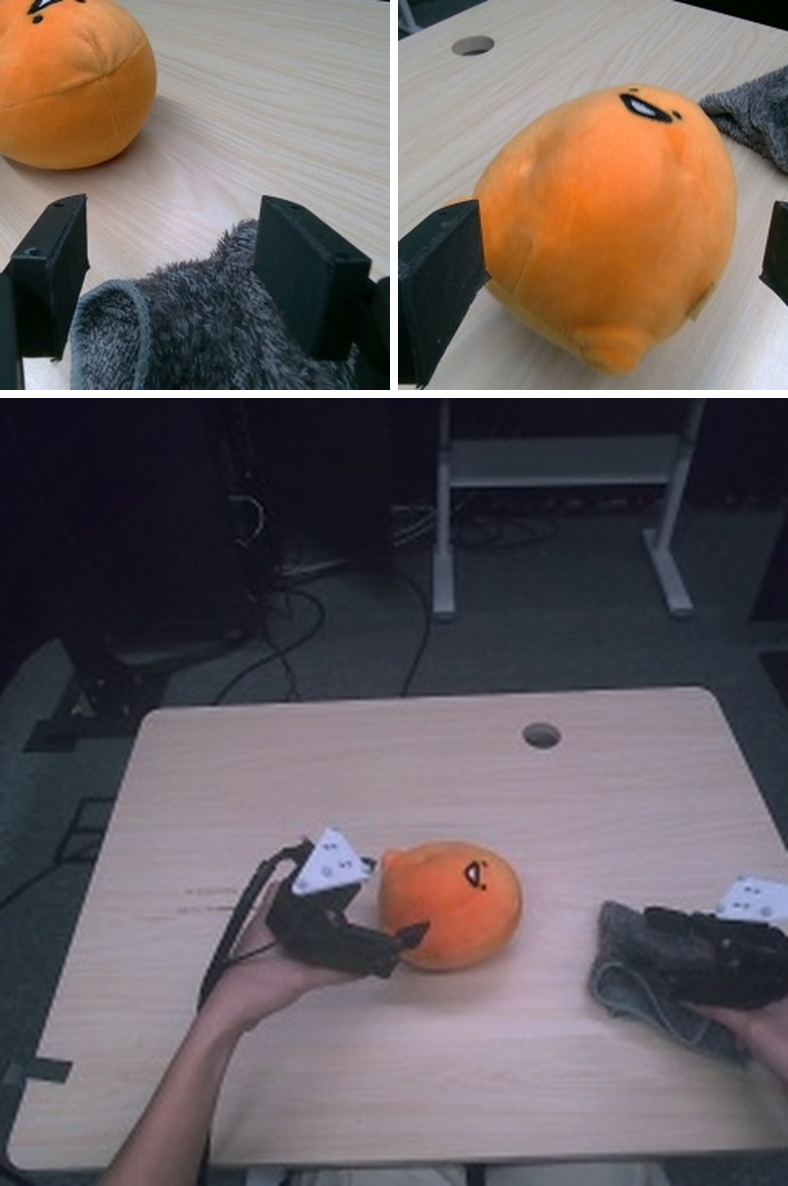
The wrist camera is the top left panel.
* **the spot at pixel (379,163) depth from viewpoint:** 9.4in.
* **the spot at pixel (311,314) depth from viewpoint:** 3.2in.
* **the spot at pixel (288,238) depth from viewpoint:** 3.5in.
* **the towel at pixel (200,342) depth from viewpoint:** 5.3in.
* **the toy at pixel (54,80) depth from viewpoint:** 6.9in.
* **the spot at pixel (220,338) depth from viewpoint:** 5.1in.
